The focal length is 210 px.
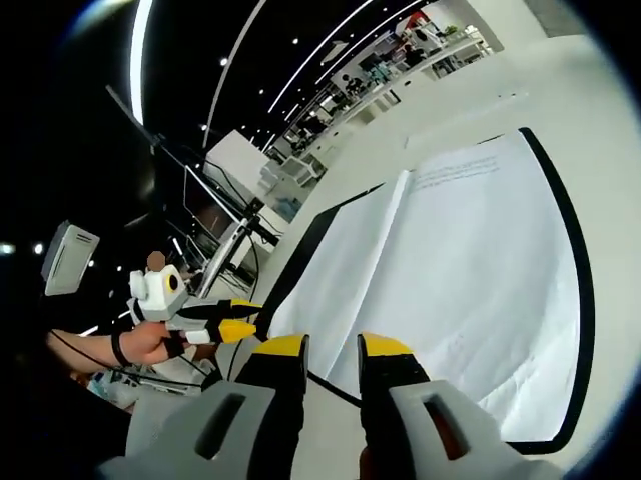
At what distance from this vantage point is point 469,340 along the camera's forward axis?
0.323ft

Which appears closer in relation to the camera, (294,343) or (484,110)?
(294,343)

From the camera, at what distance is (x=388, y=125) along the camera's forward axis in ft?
2.066

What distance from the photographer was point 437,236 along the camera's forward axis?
175 millimetres

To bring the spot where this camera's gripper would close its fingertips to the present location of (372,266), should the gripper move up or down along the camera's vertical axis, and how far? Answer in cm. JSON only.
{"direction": "up", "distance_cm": 3.8}

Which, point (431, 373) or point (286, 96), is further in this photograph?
point (286, 96)

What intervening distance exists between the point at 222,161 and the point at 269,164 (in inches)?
49.64

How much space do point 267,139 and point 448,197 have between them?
5655 millimetres

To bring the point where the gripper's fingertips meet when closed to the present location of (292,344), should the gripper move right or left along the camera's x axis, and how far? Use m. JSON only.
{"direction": "left", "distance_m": 0.021}

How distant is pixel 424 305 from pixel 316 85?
6.089 metres

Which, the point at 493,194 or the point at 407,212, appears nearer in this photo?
the point at 493,194

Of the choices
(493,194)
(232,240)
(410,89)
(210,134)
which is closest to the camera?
(493,194)

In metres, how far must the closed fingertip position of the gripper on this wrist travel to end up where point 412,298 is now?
0.072

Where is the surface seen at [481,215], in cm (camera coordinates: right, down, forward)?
(13.2, -2.5, 14.8)

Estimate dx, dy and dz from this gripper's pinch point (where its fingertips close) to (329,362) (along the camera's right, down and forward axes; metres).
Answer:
(-0.004, 0.050, 0.053)

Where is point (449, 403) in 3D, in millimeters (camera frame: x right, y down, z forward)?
(42, 55, 48)

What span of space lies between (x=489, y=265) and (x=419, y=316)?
6.5 cm

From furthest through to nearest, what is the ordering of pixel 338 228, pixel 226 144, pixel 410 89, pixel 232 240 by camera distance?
pixel 226 144, pixel 410 89, pixel 232 240, pixel 338 228

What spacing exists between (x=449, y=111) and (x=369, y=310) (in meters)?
0.448

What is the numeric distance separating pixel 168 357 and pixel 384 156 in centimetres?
58.7

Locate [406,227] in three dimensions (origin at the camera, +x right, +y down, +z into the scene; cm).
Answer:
(8.3, -1.8, 21.6)

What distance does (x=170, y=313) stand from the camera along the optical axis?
21.8 cm

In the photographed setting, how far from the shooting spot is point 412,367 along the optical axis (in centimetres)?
7.7

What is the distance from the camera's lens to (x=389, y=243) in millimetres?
225

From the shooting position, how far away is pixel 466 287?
124mm

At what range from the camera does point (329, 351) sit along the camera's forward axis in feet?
0.620

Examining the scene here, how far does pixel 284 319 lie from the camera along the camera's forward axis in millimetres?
304
